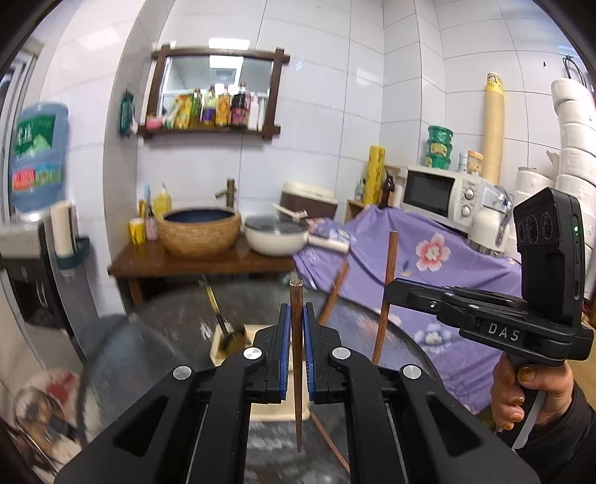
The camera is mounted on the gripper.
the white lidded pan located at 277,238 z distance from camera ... 0.894 metres
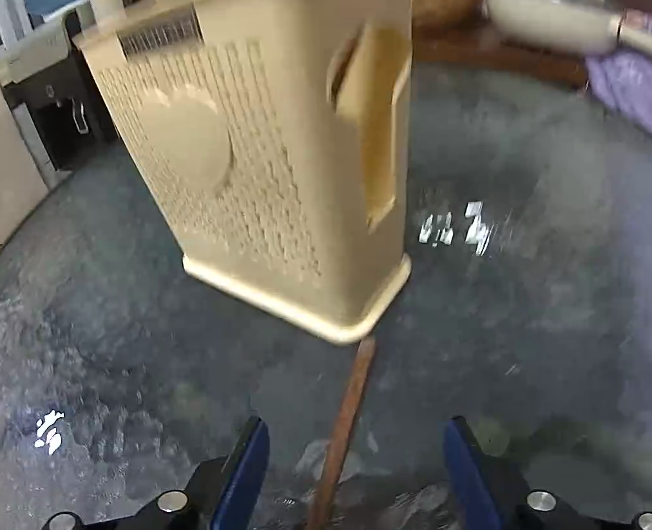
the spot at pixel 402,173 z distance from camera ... 0.166 metres
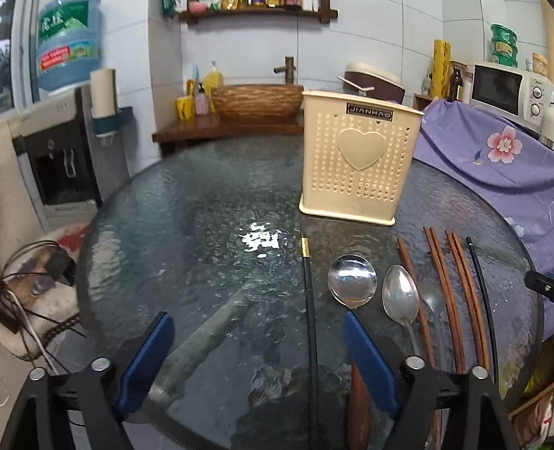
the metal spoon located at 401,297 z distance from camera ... 0.196 metres
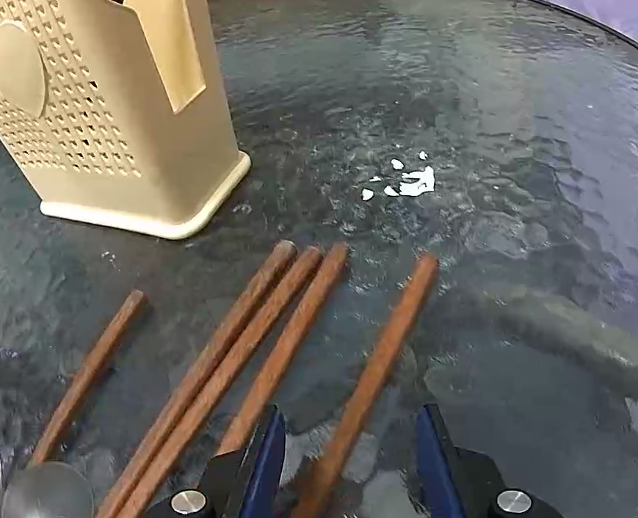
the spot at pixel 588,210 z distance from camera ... 0.176 metres
